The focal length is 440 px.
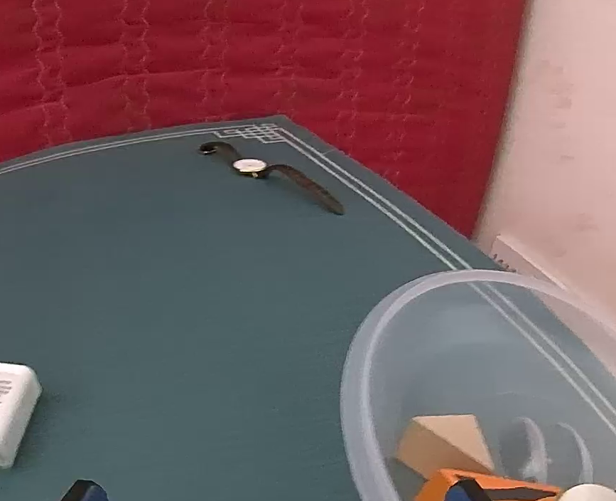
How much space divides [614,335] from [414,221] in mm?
192

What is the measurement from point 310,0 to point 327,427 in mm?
544

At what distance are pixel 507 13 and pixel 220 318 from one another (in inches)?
31.18

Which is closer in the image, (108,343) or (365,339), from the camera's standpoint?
(365,339)

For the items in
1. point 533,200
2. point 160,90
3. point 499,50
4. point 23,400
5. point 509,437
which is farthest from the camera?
point 533,200

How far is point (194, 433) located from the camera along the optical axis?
17.3 cm

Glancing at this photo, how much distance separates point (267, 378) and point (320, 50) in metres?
0.507

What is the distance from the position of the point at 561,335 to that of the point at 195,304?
23.6cm

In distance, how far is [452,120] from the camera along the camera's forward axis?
0.747 metres

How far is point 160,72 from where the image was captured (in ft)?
1.615

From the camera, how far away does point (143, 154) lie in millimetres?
441

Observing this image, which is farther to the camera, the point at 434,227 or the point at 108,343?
the point at 434,227

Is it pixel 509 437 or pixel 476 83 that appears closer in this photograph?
pixel 509 437

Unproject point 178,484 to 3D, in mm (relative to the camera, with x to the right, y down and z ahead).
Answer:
(-52, 91, 151)

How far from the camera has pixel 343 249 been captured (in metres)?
0.318

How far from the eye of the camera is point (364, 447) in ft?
0.464

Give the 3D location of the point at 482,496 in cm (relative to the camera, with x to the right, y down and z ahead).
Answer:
(4.5, 5.7, 9.0)

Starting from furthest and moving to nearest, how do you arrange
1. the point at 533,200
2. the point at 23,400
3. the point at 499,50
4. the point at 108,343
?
the point at 533,200, the point at 499,50, the point at 108,343, the point at 23,400

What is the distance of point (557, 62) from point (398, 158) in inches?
15.65

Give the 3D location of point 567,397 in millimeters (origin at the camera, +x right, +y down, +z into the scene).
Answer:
(159, 78, 221)

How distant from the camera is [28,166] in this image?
1.350 feet

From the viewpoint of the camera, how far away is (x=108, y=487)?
0.144m

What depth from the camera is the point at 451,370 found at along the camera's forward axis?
0.737 ft
